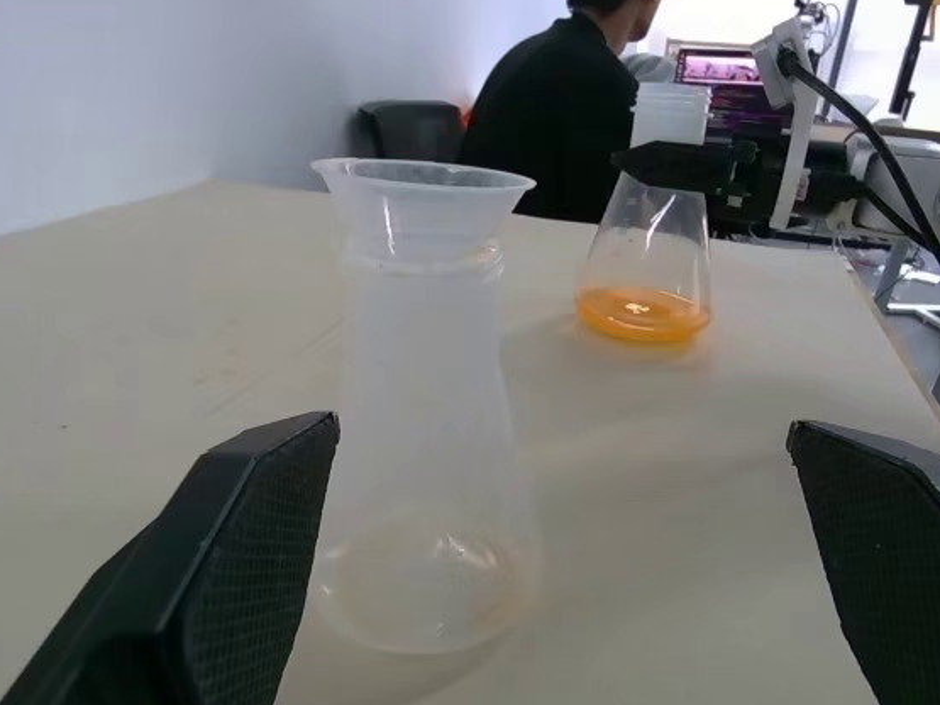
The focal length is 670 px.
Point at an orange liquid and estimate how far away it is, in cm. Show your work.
Location: (632, 314)
Edges: (580, 315), (708, 315)
Size in pixels = 708 - 580 = 128 px
True size ~ 8.6 cm
Depth = focal length * true size / size in pixels = 670 * 8.6 / 128 = 45.0 cm
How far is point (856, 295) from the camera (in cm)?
63.6
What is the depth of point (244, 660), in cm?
6.8
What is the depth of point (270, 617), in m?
0.074
